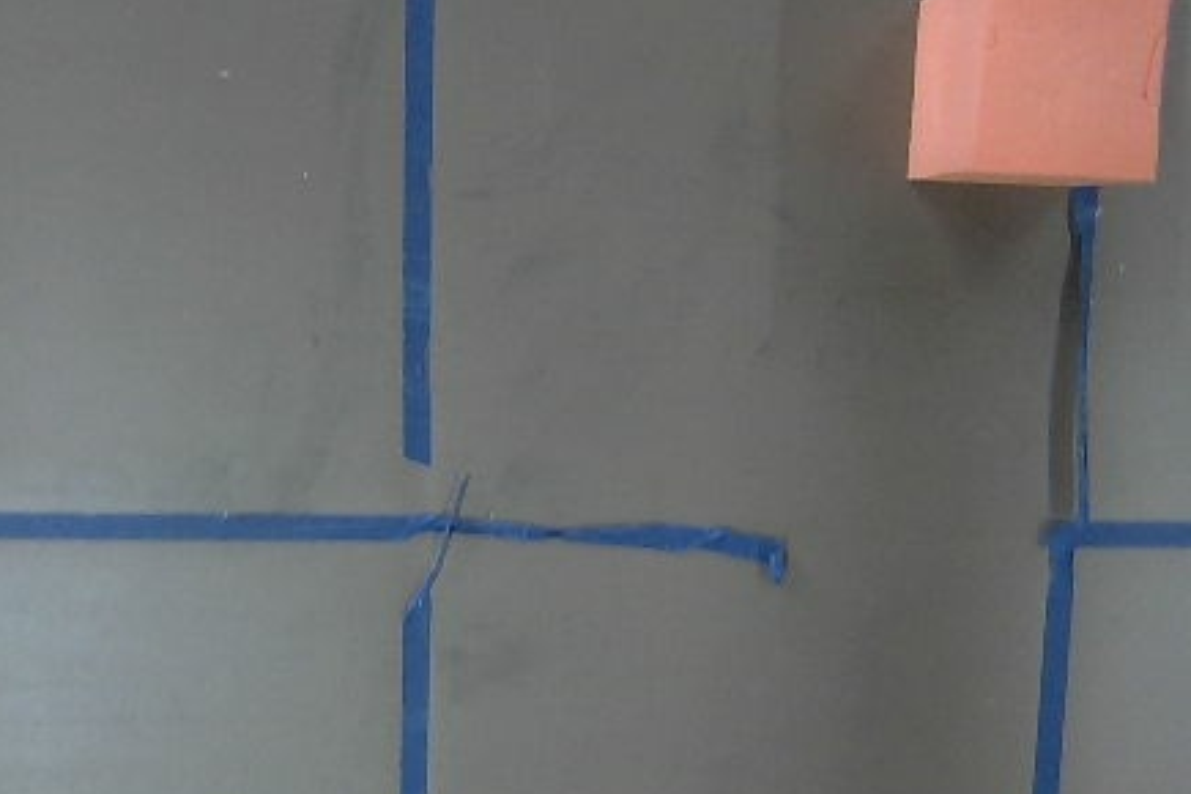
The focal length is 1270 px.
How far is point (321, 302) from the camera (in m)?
0.453
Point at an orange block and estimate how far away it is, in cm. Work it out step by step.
Pixel: (1039, 64)
Opposite edges: (916, 72), (1159, 83)
Span in pixels = √((1159 - 916)² + (83 - 72)²) = 243 px
Real span ≈ 7.7 cm
Depth = focal length × real span / span in pixels = 1270 × 7.7 / 243 = 40.2 cm
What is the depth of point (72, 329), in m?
0.452
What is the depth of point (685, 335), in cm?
45.7
